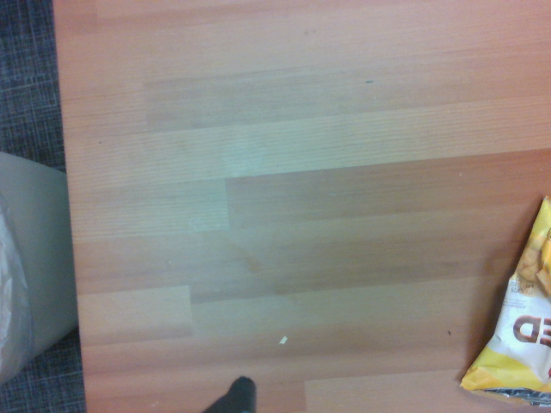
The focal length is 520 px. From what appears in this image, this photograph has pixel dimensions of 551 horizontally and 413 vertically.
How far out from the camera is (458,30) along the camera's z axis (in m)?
0.446

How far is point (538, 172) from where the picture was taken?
1.447 feet

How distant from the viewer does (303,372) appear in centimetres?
44.2

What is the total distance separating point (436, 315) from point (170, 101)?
0.947 ft

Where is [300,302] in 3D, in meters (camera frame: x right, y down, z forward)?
(0.020, 0.086, 0.444)

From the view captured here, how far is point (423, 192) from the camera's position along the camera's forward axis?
1.452ft

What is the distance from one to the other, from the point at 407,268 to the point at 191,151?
209 millimetres

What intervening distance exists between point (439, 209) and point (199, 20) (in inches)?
10.24

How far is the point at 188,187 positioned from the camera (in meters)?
0.448

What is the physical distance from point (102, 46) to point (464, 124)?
31.5 cm

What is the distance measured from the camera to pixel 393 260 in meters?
0.442

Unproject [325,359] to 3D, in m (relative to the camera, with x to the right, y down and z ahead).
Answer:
(0.041, 0.133, 0.441)

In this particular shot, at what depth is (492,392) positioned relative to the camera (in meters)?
0.420

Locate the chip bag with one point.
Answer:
[526, 327]

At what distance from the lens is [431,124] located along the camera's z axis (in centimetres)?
44.4
